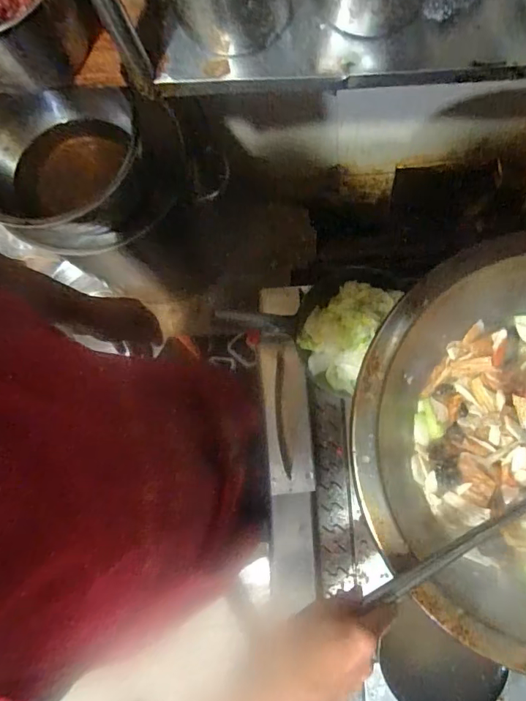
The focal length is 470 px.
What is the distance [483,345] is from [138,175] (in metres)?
0.663

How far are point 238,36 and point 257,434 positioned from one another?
544mm

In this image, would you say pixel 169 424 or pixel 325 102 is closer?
pixel 169 424

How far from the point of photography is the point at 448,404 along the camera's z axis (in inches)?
24.40

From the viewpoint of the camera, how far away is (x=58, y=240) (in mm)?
873

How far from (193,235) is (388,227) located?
61.5cm

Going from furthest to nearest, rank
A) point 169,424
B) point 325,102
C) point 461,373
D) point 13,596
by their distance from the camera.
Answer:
1. point 325,102
2. point 169,424
3. point 461,373
4. point 13,596

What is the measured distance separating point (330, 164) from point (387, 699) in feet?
3.687

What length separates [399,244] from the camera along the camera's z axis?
1414 millimetres

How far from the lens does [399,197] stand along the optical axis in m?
1.309

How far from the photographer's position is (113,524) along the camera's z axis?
2.048 feet

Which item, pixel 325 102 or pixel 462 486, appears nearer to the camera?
pixel 462 486

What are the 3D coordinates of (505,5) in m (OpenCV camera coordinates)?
(0.351, -0.491, 0.640)

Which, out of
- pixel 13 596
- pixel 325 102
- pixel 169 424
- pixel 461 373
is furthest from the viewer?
pixel 325 102

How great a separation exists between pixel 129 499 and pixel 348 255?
1060 millimetres

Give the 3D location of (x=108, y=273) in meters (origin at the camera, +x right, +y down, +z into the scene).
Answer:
(-0.312, -0.162, 1.116)

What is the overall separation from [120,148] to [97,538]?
68.7cm

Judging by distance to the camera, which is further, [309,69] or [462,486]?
[309,69]

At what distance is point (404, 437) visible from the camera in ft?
2.032

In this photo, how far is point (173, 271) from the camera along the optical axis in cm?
110.7

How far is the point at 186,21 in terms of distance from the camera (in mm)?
643

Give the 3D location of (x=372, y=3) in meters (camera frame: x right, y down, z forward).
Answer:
(0.147, -0.440, 0.604)

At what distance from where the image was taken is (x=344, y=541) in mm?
733
